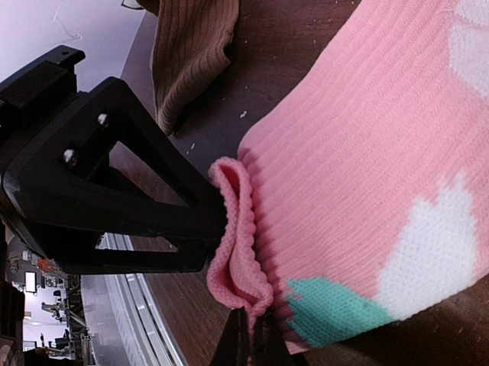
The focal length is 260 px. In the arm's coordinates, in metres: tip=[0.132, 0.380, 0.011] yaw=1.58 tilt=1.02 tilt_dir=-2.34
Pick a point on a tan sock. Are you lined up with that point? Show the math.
Tan sock: at (191, 57)
Where the gripper would land if lowered vertically: (256, 318)
Offset right in the picture ≈ -0.047 m
Offset up in the picture ≈ 0.147 m
Picture right, in the arm's axes = (cos(yaw), sin(yaw)) = (cos(1.58), sin(1.58)) = (-0.009, 1.000)
Picture up, in the arm's axes = (-sin(yaw), cos(yaw)) = (-1.000, -0.009)
Move = offset right * picture right + offset up * picture up = -0.047 * (-0.009, 1.000) + 0.147 * (-1.000, -0.009) = (-0.147, -0.048) m
New position = tip + move = (0.132, 0.380) + (-0.147, -0.048) = (-0.015, 0.332) m
Length of the move = sqrt((-0.147)^2 + (-0.048)^2) = 0.155 m
Lined up (within 0.02 m)? 0.155 >= 0.02, so no
